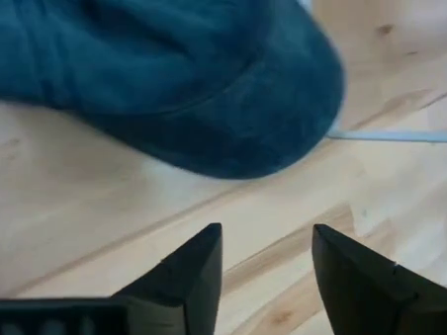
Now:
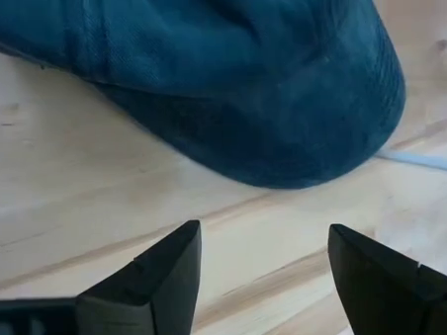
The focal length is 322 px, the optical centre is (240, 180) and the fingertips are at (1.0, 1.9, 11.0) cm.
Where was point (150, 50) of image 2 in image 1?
[110, 83]
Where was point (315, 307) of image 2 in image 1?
[303, 282]
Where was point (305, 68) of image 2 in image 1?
[243, 74]
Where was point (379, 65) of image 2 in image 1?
[313, 60]
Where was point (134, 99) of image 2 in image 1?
[109, 122]
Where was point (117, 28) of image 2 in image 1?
[82, 71]
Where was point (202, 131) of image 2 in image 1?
[170, 140]
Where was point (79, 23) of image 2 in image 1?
[52, 71]
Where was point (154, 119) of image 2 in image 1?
[129, 135]
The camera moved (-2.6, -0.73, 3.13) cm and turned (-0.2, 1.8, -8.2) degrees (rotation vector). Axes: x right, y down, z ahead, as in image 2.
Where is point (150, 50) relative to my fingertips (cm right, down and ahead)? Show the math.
Match in image 1: (110, 83)
Lens distortion: small
Without the rotation = (110, 83) rotated by (0.2, -1.8, 8.2) degrees = (114, 62)
Disparity in x = 114 - 150 = -36 px
Pixels from centre = 114 - 240 = -126 px
Depth = (focal length * move right - pixels from centre * move ahead) / disparity = (322 * (-2.6) - (-126) * 3.13) / (-36) = (-837.2 - (-394.38)) / (-36) = -442.82 / (-36) = 12.3 cm
Right of the camera = (x - centre x) * depth / focal length = (150 - 240) * 12.3 / 322 = -3.4 cm
Down from the camera = (y - centre y) * depth / focal length = (50 - 180) * 12.3 / 322 = -5.0 cm
From the fingertips = (right, down, depth) - fingertips = (-3.4, -5.0, 12.3) - (1.0, 1.9, 11.0) = (-4.4, -6.9, 1.3) cm
Between the fingers? no
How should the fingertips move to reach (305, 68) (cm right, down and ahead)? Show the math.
Match in image 1: (243, 74)
Lens distortion: small
Without the rotation = (243, 74) rotated by (0.2, -1.8, 8.2) degrees = (248, 74)
Disparity in x = 248 - 305 = -57 px
Pixels from centre = 248 - 240 = 8 px
Depth = (focal length * move right - pixels from centre * move ahead) / disparity = (322 * (-2.6) - 8 * 3.13) / (-57) = (-837.2 - 25.04) / (-57) = -862.24 / (-57) = 15.1 cm
Right of the camera = (x - centre x) * depth / focal length = (305 - 240) * 15.1 / 322 = 3.0 cm
Down from the camera = (y - centre y) * depth / focal length = (68 - 180) * 15.1 / 322 = -5.3 cm
From the fingertips = (right, down, depth) - fingertips = (3.0, -5.3, 15.1) - (1.0, 1.9, 11.0) = (2.0, -7.2, 4.1) cm
Between the fingers? no
